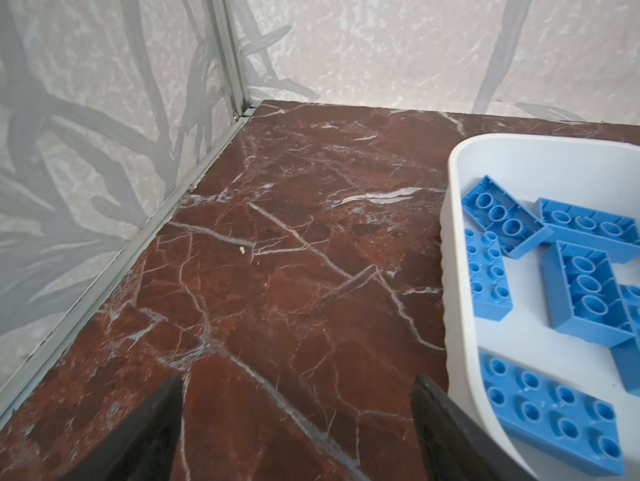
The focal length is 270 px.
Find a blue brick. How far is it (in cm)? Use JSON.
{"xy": [562, 421], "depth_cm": 14.2}
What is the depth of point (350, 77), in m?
0.427
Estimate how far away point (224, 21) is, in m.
0.411
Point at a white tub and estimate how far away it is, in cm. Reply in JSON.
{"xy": [619, 178], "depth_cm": 21.6}
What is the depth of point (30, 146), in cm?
24.2
